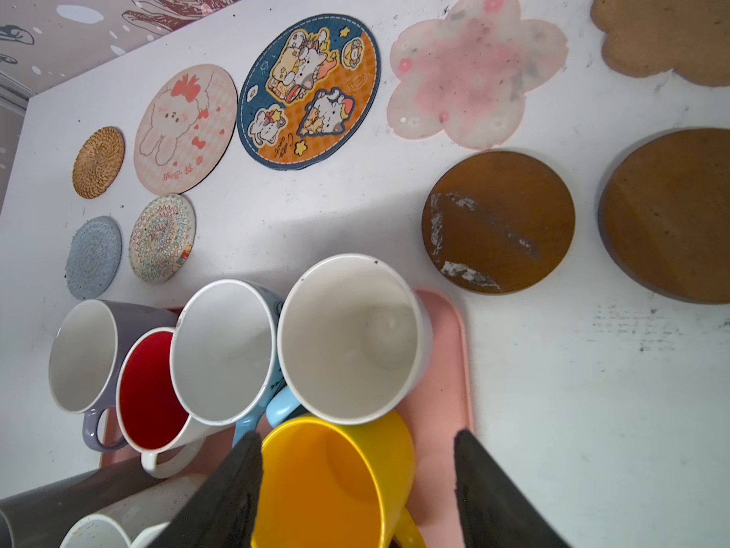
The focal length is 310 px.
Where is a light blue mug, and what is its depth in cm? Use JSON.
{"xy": [226, 373], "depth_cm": 22.1}
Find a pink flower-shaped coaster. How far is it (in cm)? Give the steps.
Position in the image: (469, 60)
Edges: (392, 69), (551, 77)
Span in the image = √((551 - 392)² + (77 - 69)²) = 159 px
True span ≈ 14.3 cm
Distance from the camera = focal length · true span / span in the image = 310 · 14.3 / 159 = 27.9 cm
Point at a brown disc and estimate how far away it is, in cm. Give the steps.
Position in the image: (500, 208)
Edges: (447, 172), (549, 273)
Span in the image = √((549 - 447)² + (273 - 172)²) = 144 px
True span ≈ 10.8 cm
Distance from the camera = focal length · true span / span in the image = 310 · 10.8 / 144 = 23.2 cm
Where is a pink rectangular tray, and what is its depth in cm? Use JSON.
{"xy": [433, 409], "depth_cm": 23.6}
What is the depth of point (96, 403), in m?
0.242
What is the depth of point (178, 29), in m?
0.500
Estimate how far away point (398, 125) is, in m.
0.298
